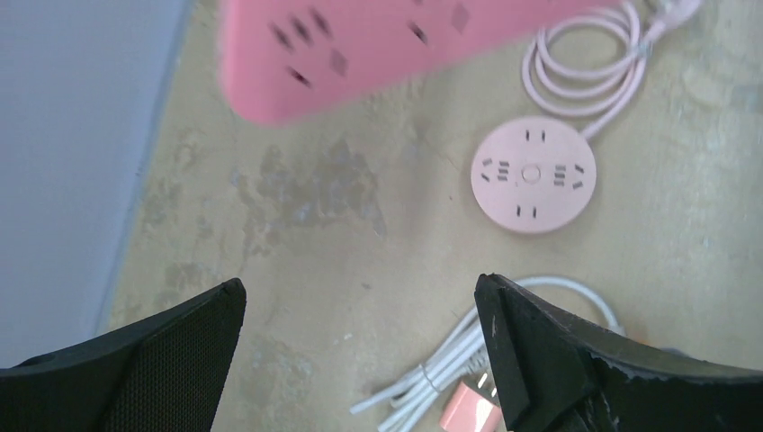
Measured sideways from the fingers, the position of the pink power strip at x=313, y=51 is 15 mm left.
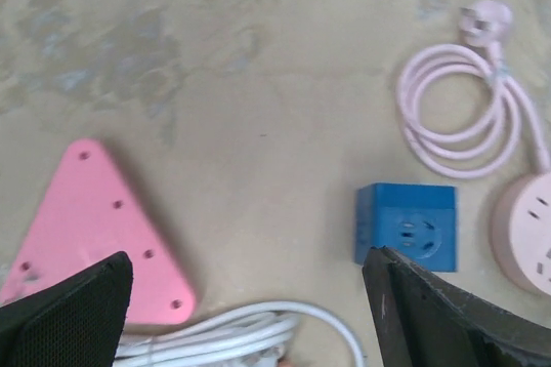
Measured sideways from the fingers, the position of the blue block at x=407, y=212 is 94 mm right.
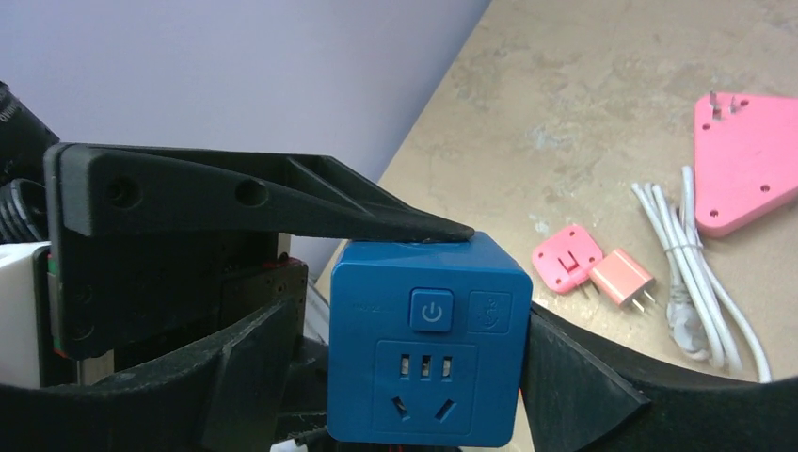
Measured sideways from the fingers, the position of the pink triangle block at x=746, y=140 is 300 mm right.
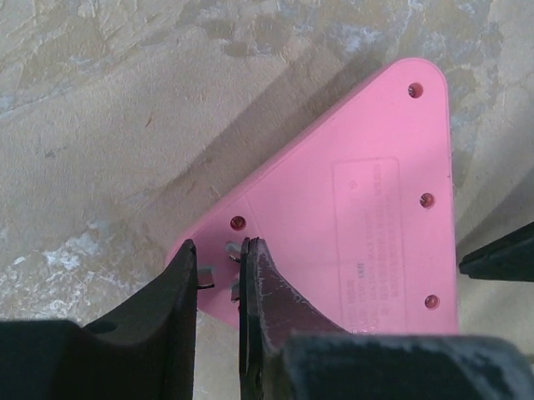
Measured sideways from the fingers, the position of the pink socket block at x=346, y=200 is 46 mm right.
